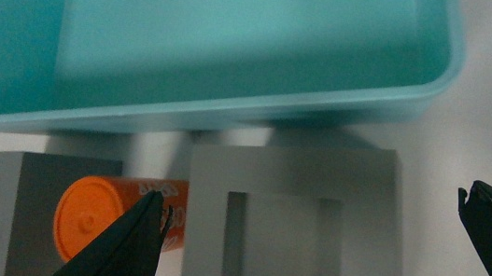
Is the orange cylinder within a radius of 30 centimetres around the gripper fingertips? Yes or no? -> yes
